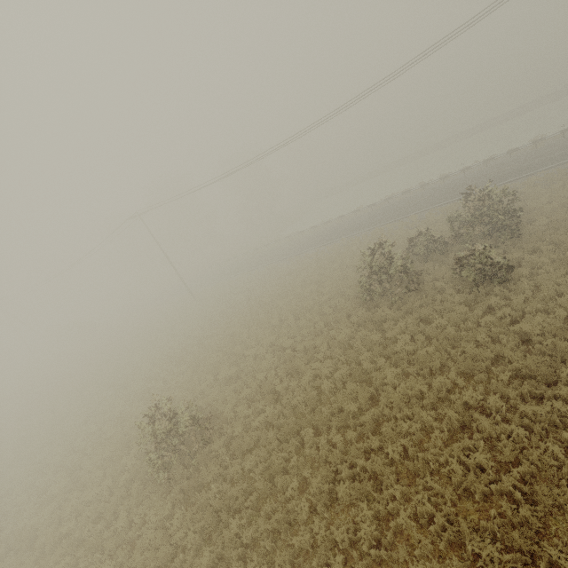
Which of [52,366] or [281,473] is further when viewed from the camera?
[52,366]

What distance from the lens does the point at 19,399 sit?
105 ft

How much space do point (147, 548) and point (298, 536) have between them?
18.9 ft

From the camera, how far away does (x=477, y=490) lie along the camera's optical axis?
6.86m

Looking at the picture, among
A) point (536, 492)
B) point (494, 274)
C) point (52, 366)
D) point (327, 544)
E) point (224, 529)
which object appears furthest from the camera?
point (52, 366)

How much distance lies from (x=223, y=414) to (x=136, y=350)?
64.4 ft

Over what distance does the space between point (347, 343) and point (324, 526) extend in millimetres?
7994

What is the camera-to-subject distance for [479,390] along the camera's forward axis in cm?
894

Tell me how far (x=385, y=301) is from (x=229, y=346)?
1096 centimetres

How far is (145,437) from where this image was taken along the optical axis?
11836mm

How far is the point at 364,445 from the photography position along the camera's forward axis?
925 cm

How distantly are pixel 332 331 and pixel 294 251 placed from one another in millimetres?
20026

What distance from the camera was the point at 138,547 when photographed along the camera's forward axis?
9.68 m

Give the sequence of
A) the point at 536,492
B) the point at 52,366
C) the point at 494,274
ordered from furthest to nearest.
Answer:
the point at 52,366 > the point at 494,274 > the point at 536,492

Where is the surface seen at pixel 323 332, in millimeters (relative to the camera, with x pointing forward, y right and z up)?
(16656, 2316, -2837)

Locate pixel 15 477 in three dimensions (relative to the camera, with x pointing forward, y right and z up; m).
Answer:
(17.28, -16.34, -11.75)

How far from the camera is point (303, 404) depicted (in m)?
12.1

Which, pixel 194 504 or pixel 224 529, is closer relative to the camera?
pixel 224 529

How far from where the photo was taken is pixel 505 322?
1077 cm

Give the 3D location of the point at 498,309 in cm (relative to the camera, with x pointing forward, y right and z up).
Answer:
(1148, 866, -102)

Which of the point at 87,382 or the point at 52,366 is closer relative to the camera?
the point at 87,382

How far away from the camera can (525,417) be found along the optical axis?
7746 mm
